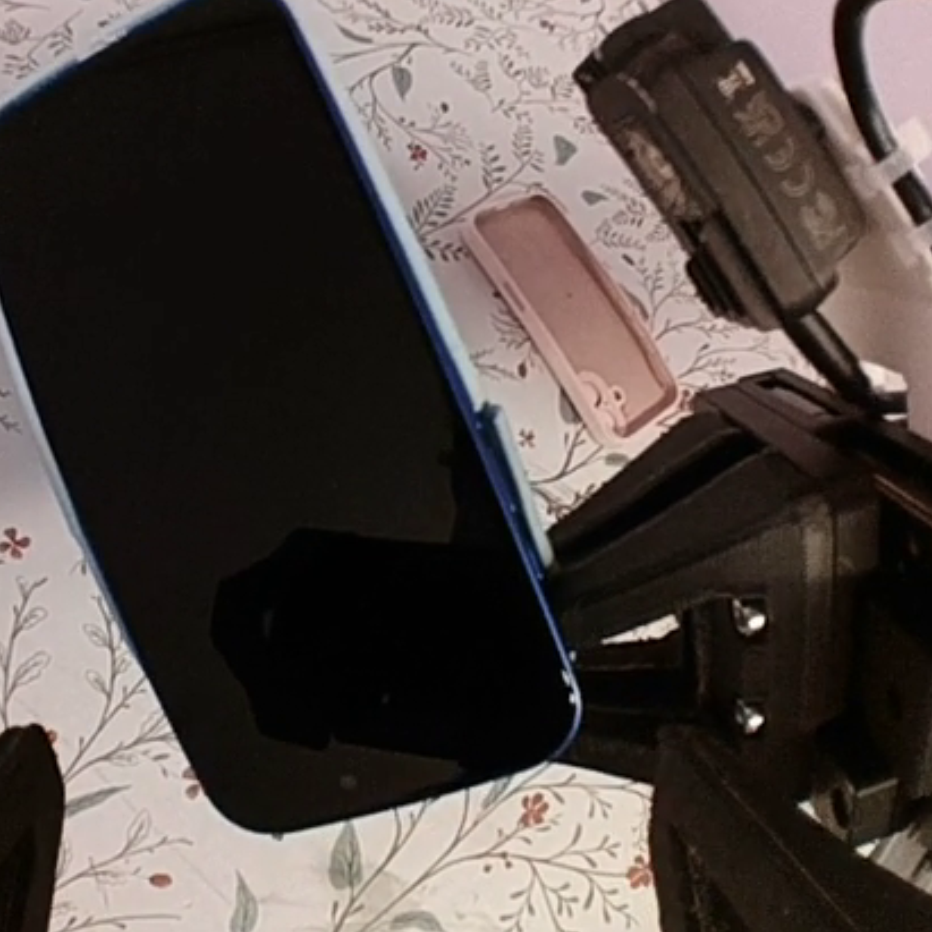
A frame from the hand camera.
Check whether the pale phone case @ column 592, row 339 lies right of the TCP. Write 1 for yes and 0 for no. 1
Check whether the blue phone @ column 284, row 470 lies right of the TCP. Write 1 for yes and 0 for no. 0
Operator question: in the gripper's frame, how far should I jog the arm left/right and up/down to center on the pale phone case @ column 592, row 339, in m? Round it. 0.13 to the right; 0.07 down
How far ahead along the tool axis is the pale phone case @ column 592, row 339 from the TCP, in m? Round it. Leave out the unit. 0.32
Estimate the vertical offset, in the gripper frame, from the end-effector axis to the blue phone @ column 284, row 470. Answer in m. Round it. 0.02 up
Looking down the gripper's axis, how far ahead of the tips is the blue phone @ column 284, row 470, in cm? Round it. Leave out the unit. 4
